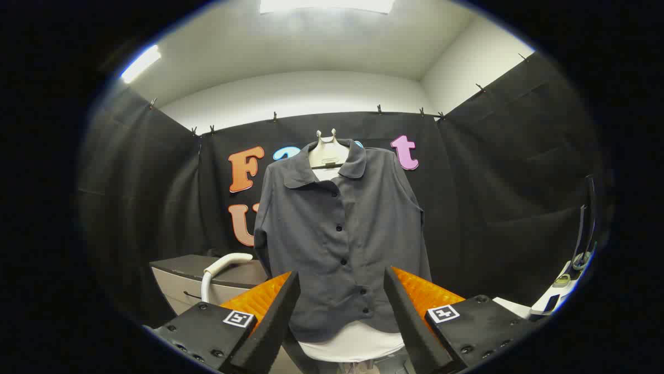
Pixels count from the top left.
Question: Report the depth value at the point at (346, 146). I need it in cm. Answer in a sentence.
Answer: The point at (346, 146) has a depth from the camera of 58.9 centimetres.

Question: Report the depth value at the point at (400, 259). I need it in cm. Answer in a sentence.
Answer: The point at (400, 259) has a depth from the camera of 41.6 centimetres.

Question: Report the depth value at the point at (350, 81). I need it in cm. Answer in a sentence.
Answer: The point at (350, 81) has a depth from the camera of 160.6 centimetres.

Question: Report the depth value at the point at (353, 113). I need it in cm. Answer in a sentence.
Answer: The point at (353, 113) has a depth from the camera of 132.9 centimetres.

